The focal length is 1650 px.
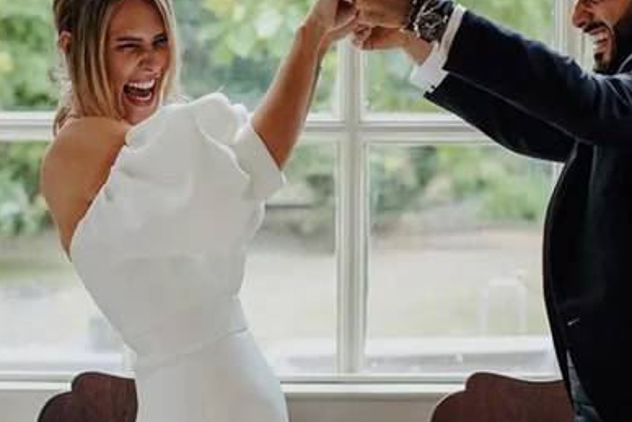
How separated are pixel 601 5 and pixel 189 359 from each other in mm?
881

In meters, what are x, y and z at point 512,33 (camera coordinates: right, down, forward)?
(0.29, -0.26, 2.42)

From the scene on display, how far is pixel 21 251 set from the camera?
11.5 feet

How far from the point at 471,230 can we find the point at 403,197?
16 centimetres

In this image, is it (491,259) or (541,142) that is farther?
(491,259)

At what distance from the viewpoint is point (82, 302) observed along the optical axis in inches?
138

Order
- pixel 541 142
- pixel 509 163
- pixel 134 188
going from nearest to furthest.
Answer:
1. pixel 134 188
2. pixel 541 142
3. pixel 509 163

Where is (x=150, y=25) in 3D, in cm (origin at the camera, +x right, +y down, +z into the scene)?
(-26, -29, 254)

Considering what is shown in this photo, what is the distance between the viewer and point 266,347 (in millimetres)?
3516

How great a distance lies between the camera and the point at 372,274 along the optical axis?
348cm

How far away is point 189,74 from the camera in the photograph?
3.46m

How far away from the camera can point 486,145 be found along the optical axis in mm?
3438

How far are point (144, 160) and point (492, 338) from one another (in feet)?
4.38

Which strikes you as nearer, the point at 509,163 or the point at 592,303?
the point at 592,303

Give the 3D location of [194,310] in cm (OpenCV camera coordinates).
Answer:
(-18, 14, 240)

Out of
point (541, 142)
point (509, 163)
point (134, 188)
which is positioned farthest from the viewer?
point (509, 163)

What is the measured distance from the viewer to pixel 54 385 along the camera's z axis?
11.3 feet

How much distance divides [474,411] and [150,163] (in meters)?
1.01

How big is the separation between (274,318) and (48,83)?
2.27ft

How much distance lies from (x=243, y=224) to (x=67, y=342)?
1.22 metres

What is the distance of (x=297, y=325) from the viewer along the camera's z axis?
3508mm

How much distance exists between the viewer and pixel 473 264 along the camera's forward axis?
3.48 meters
